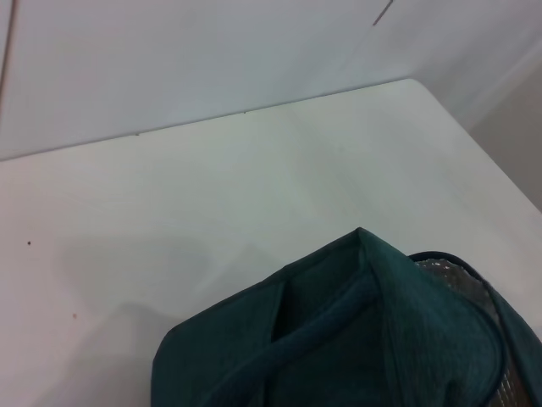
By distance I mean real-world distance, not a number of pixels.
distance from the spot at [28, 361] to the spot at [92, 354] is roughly 1.4 inches
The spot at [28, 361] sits 11.8 inches from the camera.
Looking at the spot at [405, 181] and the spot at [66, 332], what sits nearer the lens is the spot at [66, 332].
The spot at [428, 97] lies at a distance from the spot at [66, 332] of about 24.3 inches.
